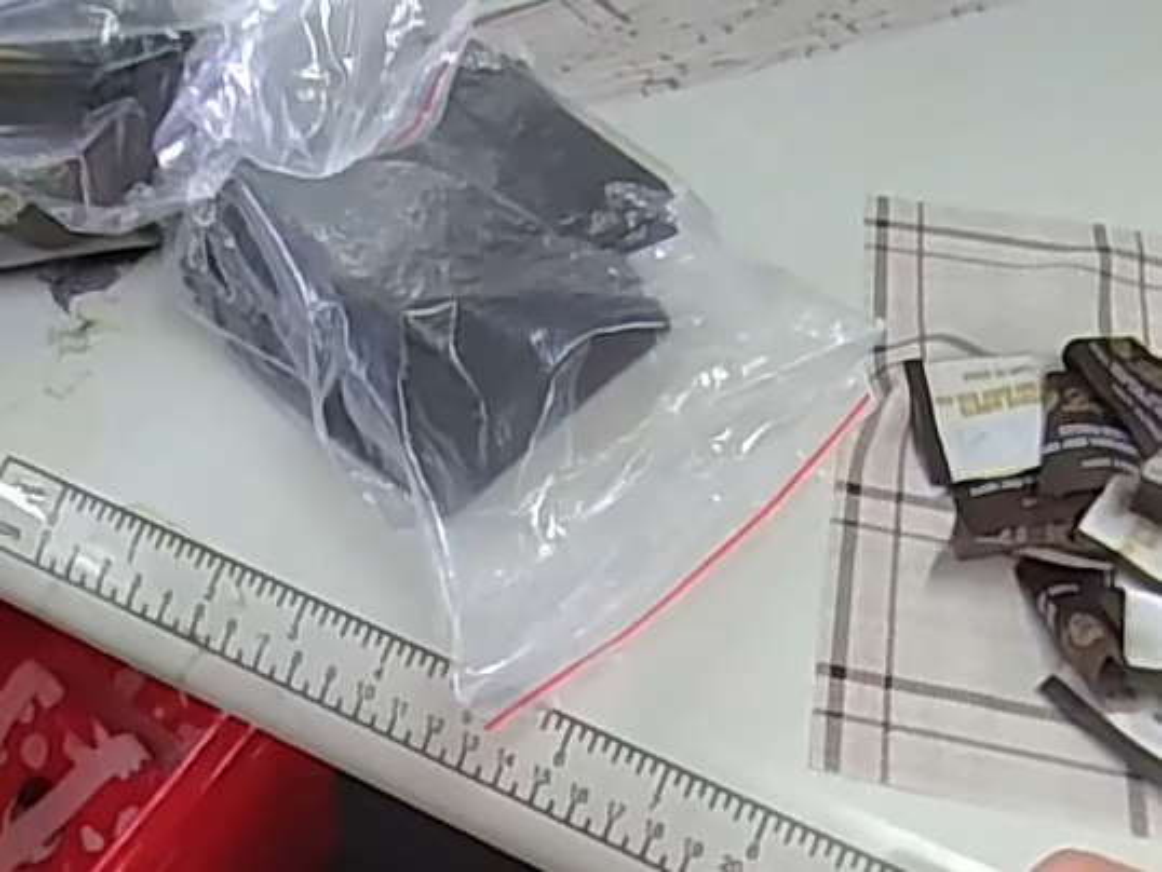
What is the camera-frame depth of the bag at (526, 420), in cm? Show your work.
Edges: (234, 167), (580, 668)
Actual size parallel to the image plane ≈ 16.5 cm
Apparent size = √((580 − 234)² + (668 − 167)²) = 609 px
Focal length ≈ 1210 px
Depth = focal length × actual size / apparent size = 1210 × 16.5 / 609 = 32.8 cm
